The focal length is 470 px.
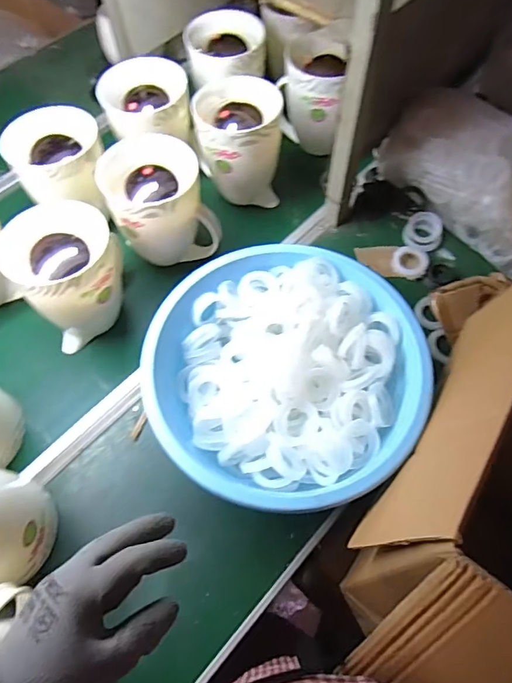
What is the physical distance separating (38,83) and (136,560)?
3.958ft

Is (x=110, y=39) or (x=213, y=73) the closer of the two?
(x=213, y=73)

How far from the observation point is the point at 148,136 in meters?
0.722

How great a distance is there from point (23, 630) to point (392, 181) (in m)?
0.887

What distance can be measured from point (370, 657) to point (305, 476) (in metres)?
0.217

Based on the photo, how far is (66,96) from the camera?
3.843 ft

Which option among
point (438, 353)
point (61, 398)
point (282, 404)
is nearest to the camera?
point (282, 404)

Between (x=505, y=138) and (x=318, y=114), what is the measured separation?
12.90 inches

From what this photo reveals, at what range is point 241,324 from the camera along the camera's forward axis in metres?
0.697

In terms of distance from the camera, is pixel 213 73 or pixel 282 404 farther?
pixel 213 73

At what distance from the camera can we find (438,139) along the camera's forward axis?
0.801m

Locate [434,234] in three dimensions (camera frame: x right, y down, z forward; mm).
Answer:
(335, -200, 875)

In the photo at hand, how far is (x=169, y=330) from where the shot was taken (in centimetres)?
64.6

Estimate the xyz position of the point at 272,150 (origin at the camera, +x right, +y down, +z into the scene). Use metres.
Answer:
(0.030, -0.341, 0.830)

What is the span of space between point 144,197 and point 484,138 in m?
0.582

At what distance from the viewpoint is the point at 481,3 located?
0.853 meters

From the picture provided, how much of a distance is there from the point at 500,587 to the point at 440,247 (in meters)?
0.658

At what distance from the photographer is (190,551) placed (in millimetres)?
628

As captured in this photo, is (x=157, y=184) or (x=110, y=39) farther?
(x=110, y=39)

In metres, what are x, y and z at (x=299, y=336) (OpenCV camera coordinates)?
(0.063, -0.007, 0.672)

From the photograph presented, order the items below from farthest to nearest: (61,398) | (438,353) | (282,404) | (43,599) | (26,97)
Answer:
(26,97) → (61,398) → (438,353) → (282,404) → (43,599)

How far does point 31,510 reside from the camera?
57.5 centimetres

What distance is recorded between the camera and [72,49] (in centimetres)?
113.5
